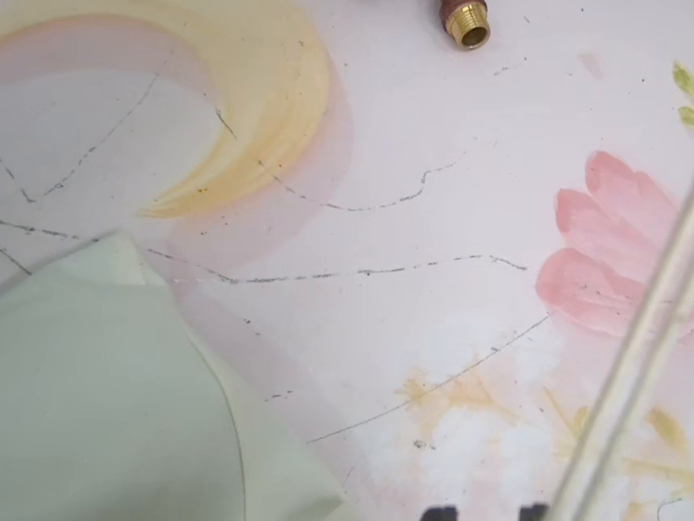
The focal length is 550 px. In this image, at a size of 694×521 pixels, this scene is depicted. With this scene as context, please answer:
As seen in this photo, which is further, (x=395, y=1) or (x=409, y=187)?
(x=395, y=1)

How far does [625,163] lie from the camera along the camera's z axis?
29.0cm

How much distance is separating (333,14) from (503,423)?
0.225 meters

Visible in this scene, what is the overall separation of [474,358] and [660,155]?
0.169m

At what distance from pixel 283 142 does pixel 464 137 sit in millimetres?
92

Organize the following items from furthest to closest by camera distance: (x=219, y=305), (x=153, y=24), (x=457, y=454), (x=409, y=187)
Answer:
(x=153, y=24) → (x=409, y=187) → (x=219, y=305) → (x=457, y=454)

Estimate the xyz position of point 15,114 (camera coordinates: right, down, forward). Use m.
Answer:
(-0.138, -0.061, 0.281)

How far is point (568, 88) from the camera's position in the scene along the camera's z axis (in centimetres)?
30.8

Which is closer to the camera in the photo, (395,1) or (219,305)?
(219,305)

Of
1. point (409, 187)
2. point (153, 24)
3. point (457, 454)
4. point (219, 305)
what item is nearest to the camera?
point (457, 454)

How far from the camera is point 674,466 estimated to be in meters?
0.228

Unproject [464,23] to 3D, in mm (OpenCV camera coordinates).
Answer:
(66, -124, 295)

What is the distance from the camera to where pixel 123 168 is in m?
0.274

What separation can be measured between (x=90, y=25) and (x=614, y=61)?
28.9 cm

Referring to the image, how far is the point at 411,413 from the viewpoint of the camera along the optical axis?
237 millimetres

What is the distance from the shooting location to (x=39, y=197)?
26.7 cm

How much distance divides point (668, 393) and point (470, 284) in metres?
0.109

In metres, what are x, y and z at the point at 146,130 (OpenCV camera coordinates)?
(-0.087, -0.057, 0.282)

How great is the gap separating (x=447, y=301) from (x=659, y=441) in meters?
0.116

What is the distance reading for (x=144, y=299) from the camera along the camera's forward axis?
24.1cm

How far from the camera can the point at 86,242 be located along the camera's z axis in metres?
0.261

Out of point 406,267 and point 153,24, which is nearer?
point 406,267

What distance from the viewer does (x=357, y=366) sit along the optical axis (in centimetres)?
24.3
